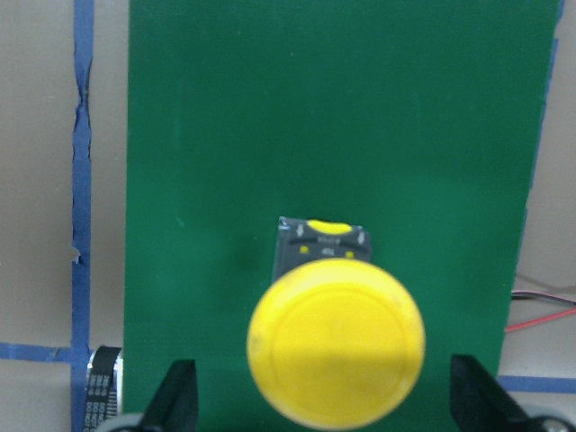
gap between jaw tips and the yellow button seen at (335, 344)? 1.4 inches
